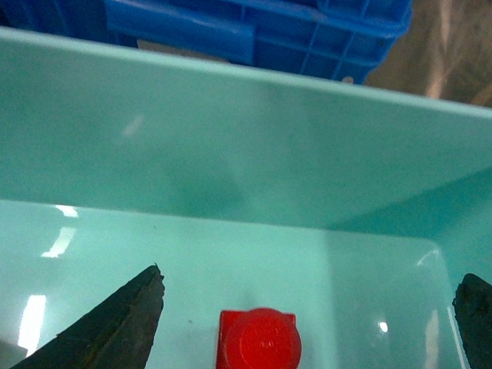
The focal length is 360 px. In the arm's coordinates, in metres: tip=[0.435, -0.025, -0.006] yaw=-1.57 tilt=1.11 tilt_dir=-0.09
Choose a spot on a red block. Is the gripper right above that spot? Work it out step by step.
Red block: pixel (257, 365)
Where the gripper would land: (285, 309)
Error right in the image ≈ -0.009 m
Error up in the image ≈ -0.018 m
Image right, in the arm's axes = (cos(yaw), sin(yaw)) = (cos(-1.57), sin(-1.57)) = (0.001, -1.000)
Image up, in the arm's axes = (-sin(yaw), cos(yaw)) = (1.000, 0.001)
Move = error right × image right + error up × image up = -0.009 × (0.001, -1.000) + (-0.018) × (1.000, 0.001) = (-0.018, 0.009) m
New position = tip + move = (0.435, -0.025) + (-0.018, 0.009) = (0.417, -0.016) m
Length of the move = √((-0.018)² + 0.009²) = 0.02012 m
Lined up (within 0.02 m)? 0.02012 ≥ 0.02, so no
